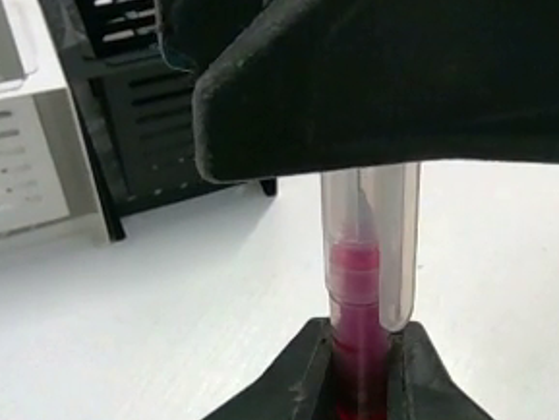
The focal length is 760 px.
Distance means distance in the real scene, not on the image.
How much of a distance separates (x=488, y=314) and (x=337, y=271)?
1.195ft

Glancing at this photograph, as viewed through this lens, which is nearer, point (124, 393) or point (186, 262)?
point (124, 393)

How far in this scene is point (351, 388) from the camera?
0.407 feet

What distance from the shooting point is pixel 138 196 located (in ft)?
1.584

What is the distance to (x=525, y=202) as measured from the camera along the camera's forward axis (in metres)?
0.507

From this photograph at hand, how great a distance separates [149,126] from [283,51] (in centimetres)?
37.5

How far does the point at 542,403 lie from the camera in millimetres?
410

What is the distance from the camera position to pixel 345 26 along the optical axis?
0.069 m

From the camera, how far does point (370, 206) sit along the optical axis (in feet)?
0.332

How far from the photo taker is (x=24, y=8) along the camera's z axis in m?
0.423

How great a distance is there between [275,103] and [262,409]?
4.3cm

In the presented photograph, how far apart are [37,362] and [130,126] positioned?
0.457 ft

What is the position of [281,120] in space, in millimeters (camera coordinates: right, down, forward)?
(0, -9, 74)

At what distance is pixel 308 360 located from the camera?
0.119 m

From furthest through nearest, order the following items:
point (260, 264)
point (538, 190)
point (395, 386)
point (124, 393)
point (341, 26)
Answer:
point (538, 190)
point (260, 264)
point (124, 393)
point (395, 386)
point (341, 26)

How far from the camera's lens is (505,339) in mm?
437

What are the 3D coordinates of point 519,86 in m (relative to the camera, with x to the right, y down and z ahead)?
(0.025, -0.013, 0.078)

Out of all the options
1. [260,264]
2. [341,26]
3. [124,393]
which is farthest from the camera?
[260,264]

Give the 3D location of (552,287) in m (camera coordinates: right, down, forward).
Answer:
(0.173, 0.049, 0.461)

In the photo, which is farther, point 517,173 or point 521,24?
point 517,173

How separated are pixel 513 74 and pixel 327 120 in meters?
0.020

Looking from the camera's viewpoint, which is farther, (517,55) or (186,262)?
(186,262)

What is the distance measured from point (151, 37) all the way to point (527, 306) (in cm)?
28.6
